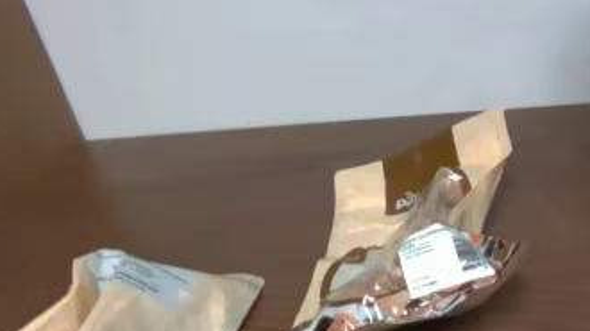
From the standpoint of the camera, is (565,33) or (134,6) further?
(134,6)

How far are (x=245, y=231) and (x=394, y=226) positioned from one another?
0.132 meters

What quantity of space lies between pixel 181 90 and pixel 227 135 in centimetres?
7.6

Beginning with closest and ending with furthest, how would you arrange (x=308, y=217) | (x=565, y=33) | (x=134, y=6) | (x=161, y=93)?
1. (x=308, y=217)
2. (x=565, y=33)
3. (x=134, y=6)
4. (x=161, y=93)

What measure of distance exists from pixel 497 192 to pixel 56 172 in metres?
0.509

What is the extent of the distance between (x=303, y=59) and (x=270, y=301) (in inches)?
12.56

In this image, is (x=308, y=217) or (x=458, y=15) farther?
(x=458, y=15)

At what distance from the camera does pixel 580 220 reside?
39.9 centimetres

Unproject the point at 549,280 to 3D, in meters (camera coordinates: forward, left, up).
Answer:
(0.352, -0.163, -0.073)

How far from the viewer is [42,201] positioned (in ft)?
2.127

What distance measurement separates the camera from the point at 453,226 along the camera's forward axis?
1.108 feet

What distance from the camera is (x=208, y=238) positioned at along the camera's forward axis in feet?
1.638

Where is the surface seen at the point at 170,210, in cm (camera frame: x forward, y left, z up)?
(56.2, 11.5, -4.3)

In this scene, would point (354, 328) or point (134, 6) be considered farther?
point (134, 6)

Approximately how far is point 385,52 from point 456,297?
0.360 m

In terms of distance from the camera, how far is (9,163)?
68.2 cm

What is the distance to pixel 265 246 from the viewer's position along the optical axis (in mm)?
469

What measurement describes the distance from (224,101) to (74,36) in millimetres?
190

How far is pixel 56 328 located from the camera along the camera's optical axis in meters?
0.344

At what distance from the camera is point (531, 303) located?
0.338 m

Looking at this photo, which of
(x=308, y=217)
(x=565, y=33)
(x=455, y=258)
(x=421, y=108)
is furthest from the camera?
(x=421, y=108)

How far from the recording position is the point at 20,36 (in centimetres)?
70.6

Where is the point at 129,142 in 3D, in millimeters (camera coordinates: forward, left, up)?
(753, 202, 27)
